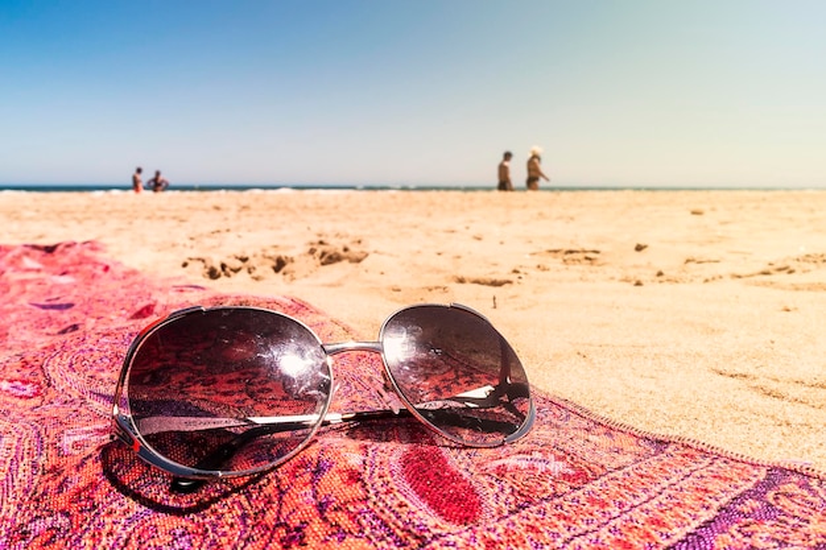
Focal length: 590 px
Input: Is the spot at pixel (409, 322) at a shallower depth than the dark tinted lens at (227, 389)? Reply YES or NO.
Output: NO
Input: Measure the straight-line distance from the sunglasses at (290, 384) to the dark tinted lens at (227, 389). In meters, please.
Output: 0.021 m
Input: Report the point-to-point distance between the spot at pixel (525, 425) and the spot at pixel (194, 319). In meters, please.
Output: 0.125 m
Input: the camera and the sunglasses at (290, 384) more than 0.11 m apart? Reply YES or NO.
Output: YES
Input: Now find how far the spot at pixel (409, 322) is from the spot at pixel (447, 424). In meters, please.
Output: 0.046 m
